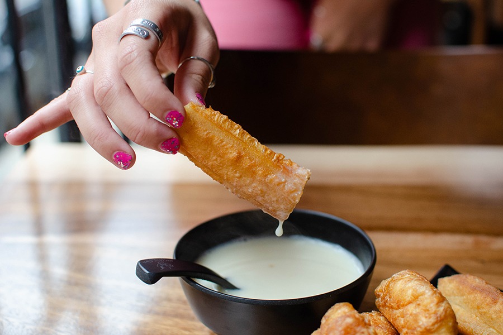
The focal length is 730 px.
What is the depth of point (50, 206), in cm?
59.4
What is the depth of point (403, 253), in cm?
50.1
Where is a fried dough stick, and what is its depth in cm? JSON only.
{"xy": [241, 162], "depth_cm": 40.2}
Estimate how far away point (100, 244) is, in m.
0.53
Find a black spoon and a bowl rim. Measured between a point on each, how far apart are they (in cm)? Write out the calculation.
Black spoon: pixel (176, 269), depth: about 39.1 cm
Bowl rim: pixel (294, 300), depth: about 37.3 cm
Difference in the image plane: about 6.3 cm
Depth difference = 39.1 - 37.3 = 1.8 cm
Straight-line distance = sqrt(difference in the image plane^2 + depth difference^2) = sqrt(6.3^2 + 1.8^2) = 6.6 cm
